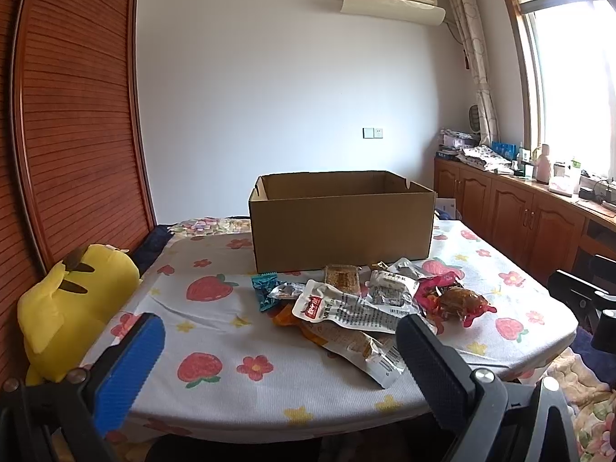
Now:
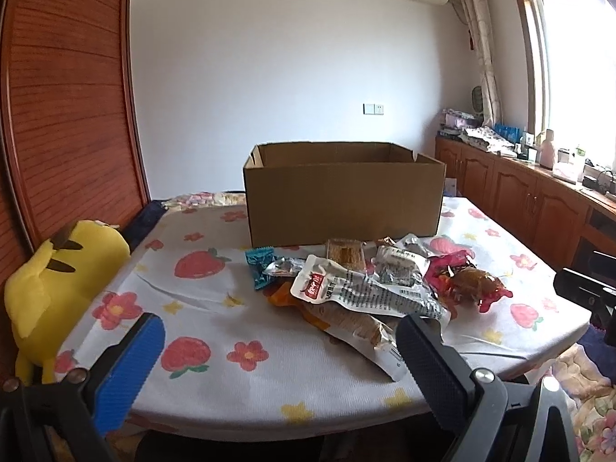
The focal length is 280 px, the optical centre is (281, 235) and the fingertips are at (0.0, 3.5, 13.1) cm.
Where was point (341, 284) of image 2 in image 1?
[337, 305]
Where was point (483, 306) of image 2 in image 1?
[467, 321]
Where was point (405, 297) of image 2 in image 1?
[395, 315]
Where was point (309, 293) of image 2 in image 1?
[309, 313]
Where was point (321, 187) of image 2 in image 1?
[319, 217]
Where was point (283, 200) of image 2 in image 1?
[285, 230]
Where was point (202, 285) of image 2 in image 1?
[212, 307]
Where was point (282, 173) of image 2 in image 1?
[284, 205]
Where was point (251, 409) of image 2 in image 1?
[258, 412]
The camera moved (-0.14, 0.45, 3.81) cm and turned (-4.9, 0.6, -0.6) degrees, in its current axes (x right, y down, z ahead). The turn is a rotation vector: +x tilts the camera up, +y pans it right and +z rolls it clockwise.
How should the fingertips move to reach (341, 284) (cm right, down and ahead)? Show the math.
In image 1: (337, 305)
Lens distortion: small
Without the rotation = (337, 305) rotated by (4.9, -0.6, 0.6) degrees = (332, 280)
Disparity in x = 332 - 341 = -9 px, too small to triangulate
Estimated depth ~ 27.6 cm
Right of the camera ~ 6.0 cm
Down from the camera ~ 5.0 cm
From the fingertips = (right, down, depth) - fingertips = (6.0, 5.0, 27.6) - (0.0, 3.5, 13.1) = (6.0, 1.5, 14.5) cm
Between the fingers? no
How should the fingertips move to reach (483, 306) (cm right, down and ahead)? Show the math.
In image 1: (467, 321)
Lens distortion: too large to triangulate
Estimated depth ~ 22.4 cm
Right of the camera ~ 20.6 cm
Down from the camera ~ 7.2 cm
From the fingertips = (right, down, depth) - fingertips = (20.6, 7.2, 22.4) - (0.0, 3.5, 13.1) = (20.6, 3.7, 9.3) cm
Between the fingers? no
